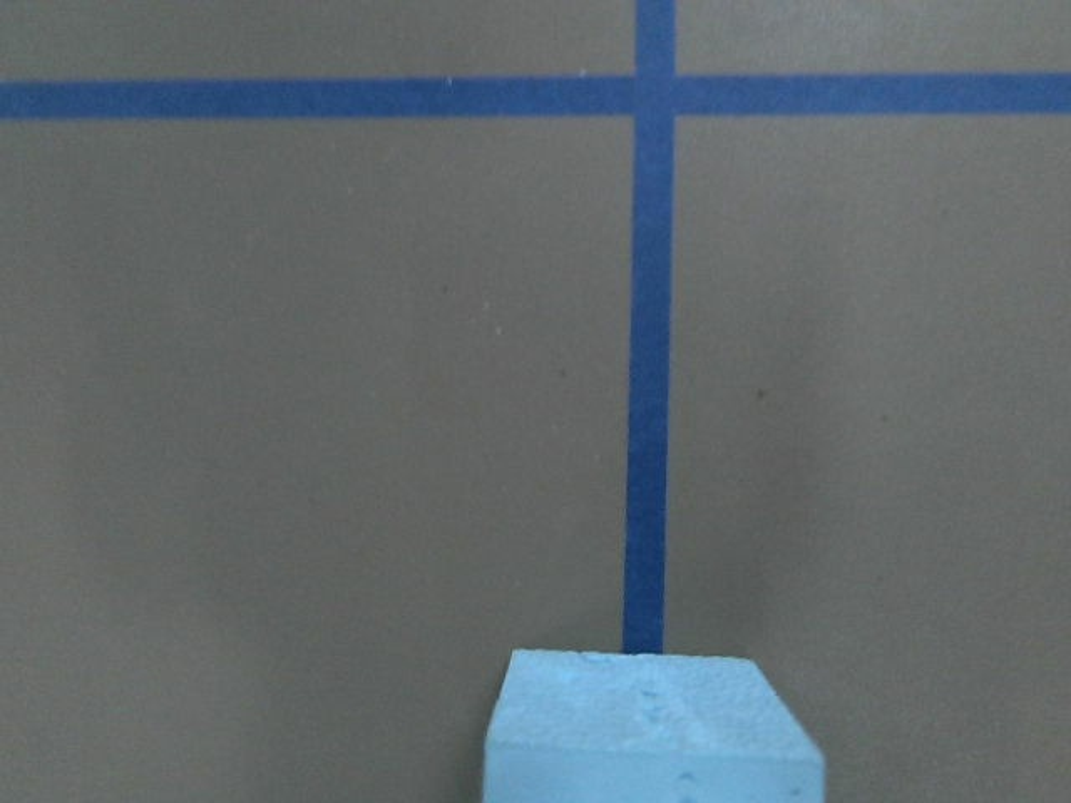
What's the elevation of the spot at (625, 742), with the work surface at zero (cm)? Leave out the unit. 6.2
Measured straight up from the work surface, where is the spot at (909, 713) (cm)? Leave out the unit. 0.0
